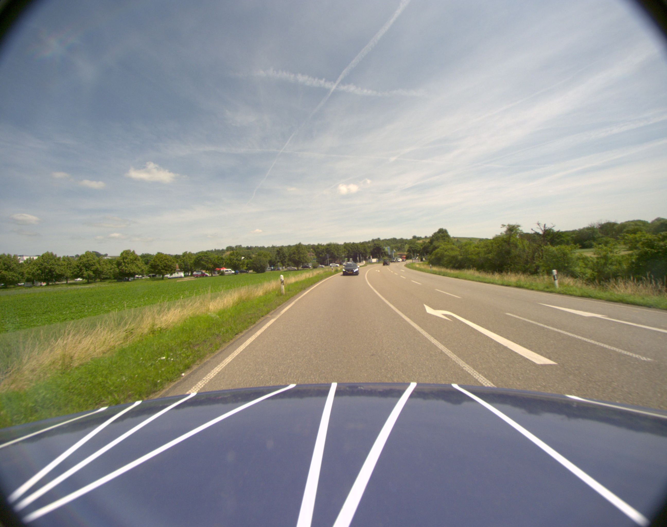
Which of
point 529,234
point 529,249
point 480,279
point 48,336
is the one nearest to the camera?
point 48,336

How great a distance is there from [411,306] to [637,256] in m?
13.5

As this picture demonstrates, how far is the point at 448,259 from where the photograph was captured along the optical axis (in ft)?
141

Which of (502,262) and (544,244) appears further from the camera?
(502,262)

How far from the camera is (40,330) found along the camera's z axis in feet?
37.3

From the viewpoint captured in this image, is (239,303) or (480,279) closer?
(239,303)

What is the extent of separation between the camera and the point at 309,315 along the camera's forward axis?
7573 millimetres

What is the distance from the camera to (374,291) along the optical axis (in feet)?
42.9

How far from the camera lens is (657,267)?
36.8 ft

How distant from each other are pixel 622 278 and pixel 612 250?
2.20 meters

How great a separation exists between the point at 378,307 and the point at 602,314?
20.7 ft

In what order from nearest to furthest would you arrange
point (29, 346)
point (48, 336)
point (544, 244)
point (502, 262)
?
point (29, 346)
point (48, 336)
point (544, 244)
point (502, 262)

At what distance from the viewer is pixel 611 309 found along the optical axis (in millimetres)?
7226

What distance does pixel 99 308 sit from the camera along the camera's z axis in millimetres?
19343

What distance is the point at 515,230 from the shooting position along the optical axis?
26.3m

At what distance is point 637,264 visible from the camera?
39.5ft

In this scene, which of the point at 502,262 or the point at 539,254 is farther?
the point at 502,262

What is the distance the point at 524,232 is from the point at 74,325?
3998cm

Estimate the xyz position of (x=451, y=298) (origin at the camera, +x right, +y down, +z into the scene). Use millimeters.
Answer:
(4965, 1388, 9990)

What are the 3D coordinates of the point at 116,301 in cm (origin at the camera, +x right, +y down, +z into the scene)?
(-2282, 371, 2443)

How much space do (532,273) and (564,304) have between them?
1777 cm

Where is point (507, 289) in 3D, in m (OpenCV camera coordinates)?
(9.20, 1.26, 12.44)

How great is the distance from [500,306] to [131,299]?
3249 centimetres
